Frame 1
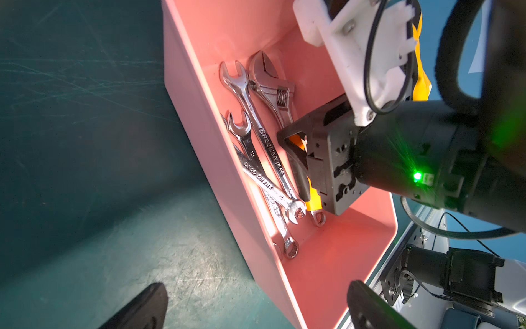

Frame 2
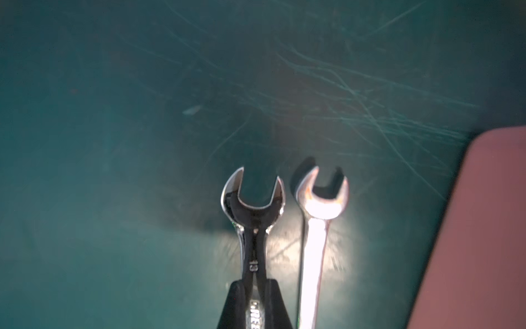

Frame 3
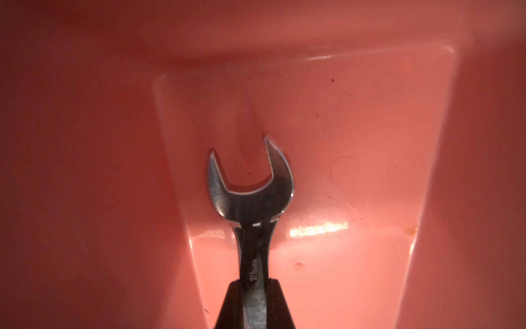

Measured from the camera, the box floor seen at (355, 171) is 9.7 centimeters away.
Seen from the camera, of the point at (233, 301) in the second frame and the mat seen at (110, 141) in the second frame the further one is the mat seen at (110, 141) in the second frame.
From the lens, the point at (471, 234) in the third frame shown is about 8.0 centimeters away.
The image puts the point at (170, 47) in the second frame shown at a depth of 9.2 centimeters.
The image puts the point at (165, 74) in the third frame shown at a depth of 8.4 centimeters.
